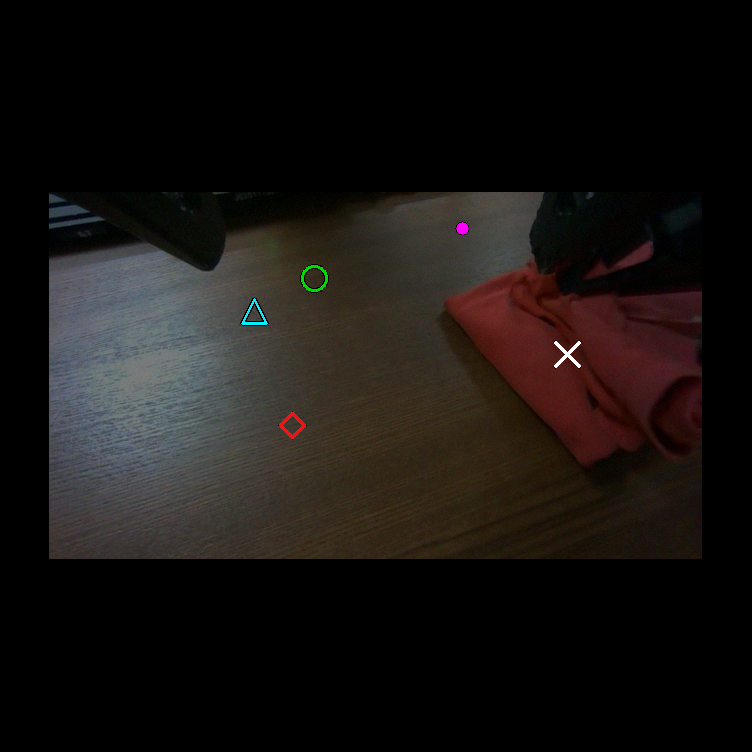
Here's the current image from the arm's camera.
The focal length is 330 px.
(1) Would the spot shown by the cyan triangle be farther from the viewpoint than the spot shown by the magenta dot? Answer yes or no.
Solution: no
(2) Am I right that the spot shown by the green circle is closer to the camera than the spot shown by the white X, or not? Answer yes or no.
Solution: no
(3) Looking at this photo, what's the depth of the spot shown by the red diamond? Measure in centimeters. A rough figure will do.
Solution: 23 cm
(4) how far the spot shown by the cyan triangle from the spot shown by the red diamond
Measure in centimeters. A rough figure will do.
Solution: 11 cm
